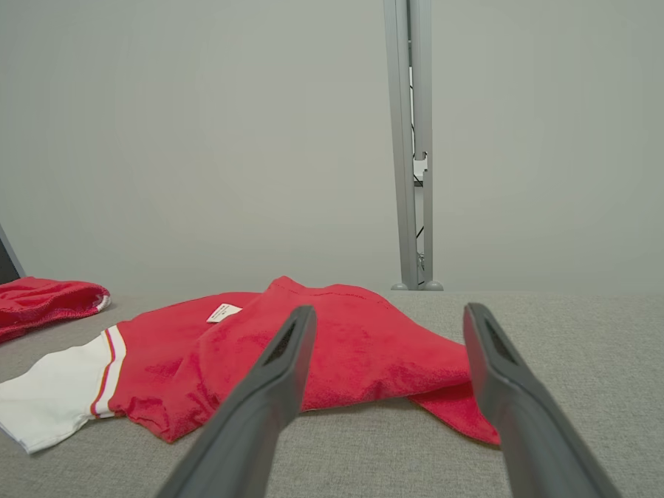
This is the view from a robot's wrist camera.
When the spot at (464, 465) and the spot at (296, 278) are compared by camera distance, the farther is the spot at (296, 278).
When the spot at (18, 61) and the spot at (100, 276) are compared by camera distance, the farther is the spot at (100, 276).
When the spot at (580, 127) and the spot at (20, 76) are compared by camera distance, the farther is the spot at (20, 76).
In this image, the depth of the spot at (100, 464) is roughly 0.25 m.
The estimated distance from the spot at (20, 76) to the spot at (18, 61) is 0.03 m.
